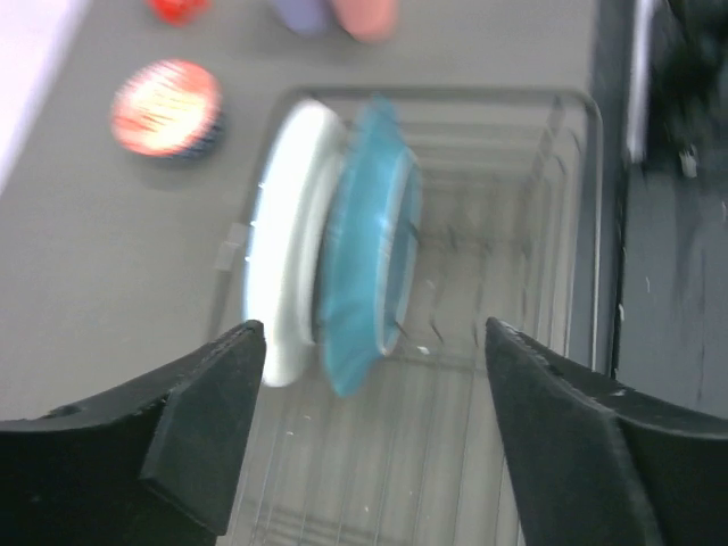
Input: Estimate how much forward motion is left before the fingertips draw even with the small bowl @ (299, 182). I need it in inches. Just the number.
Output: 4.3
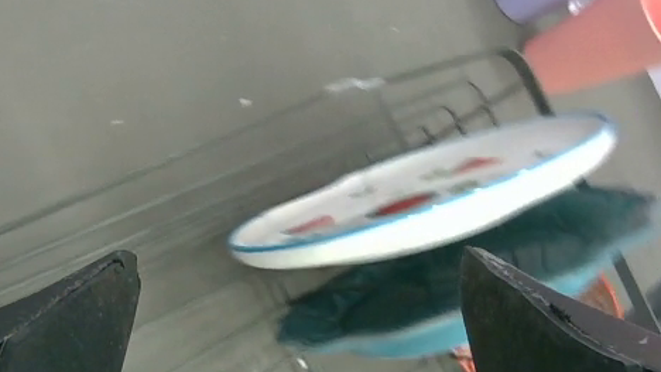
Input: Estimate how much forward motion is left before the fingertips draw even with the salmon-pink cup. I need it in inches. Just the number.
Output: 11.8
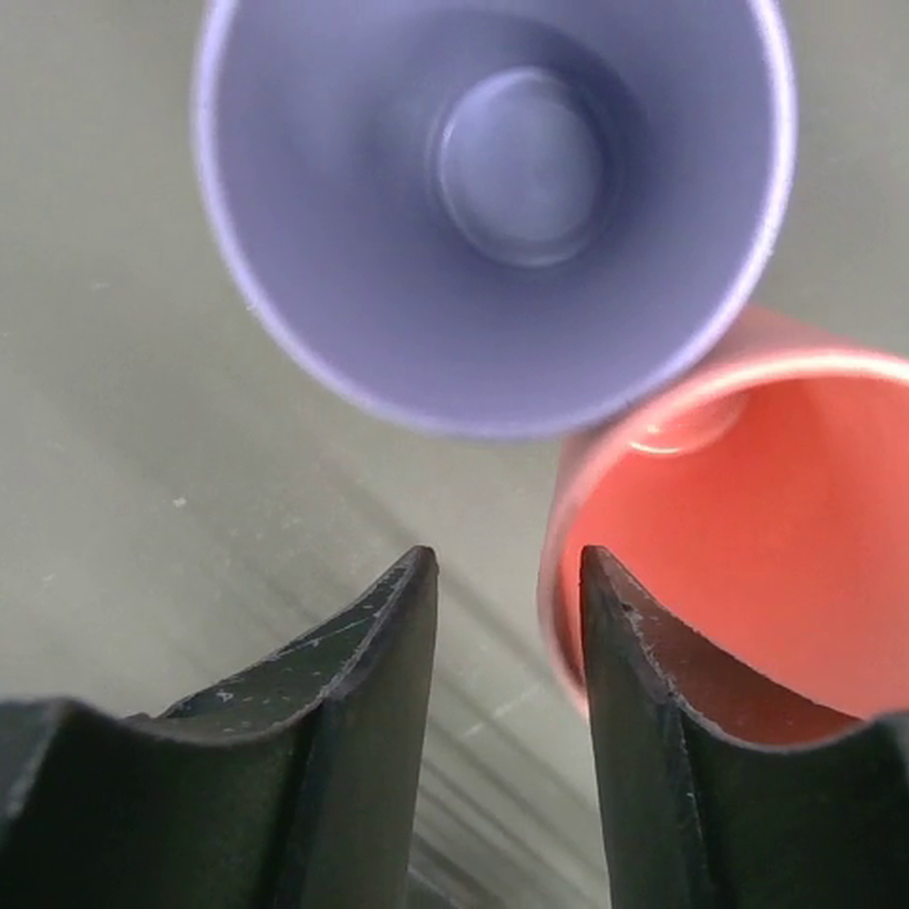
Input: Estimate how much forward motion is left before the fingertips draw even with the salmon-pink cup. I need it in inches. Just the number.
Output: 1.4
